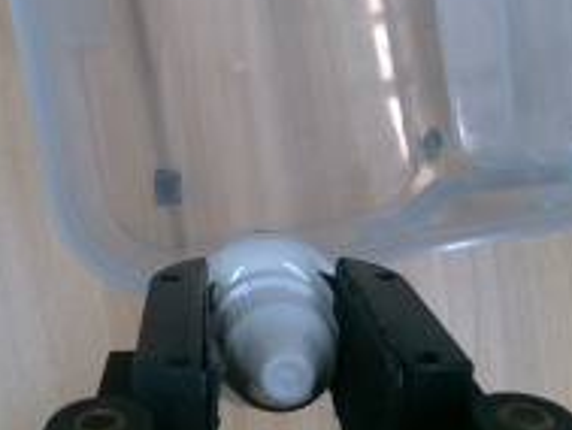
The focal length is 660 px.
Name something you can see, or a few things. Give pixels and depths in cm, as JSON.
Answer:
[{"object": "box", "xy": [258, 71], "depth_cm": 28.8}, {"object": "small white bottle", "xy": [270, 319], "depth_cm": 9.5}]

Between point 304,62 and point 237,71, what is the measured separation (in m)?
0.029

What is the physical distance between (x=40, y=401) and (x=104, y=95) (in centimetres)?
13.5

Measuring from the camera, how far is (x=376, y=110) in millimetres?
298

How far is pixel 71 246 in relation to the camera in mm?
273

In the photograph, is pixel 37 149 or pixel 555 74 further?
pixel 555 74

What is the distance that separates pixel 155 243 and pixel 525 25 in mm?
190

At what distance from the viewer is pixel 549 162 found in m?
0.315

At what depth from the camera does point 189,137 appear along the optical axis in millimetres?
282

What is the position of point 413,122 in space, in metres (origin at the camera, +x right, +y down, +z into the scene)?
(0.055, -0.040, 0.301)

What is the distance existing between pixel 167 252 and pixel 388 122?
0.369 feet

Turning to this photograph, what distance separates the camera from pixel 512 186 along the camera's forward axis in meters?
0.311

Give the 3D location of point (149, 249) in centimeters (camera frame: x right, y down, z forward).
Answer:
(-5.9, 1.5, 27.9)

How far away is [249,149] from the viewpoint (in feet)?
0.942

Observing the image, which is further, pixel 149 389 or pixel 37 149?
pixel 37 149

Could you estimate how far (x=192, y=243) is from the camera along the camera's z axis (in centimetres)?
28.3

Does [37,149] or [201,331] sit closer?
[201,331]

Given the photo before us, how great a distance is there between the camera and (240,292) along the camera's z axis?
10.3cm
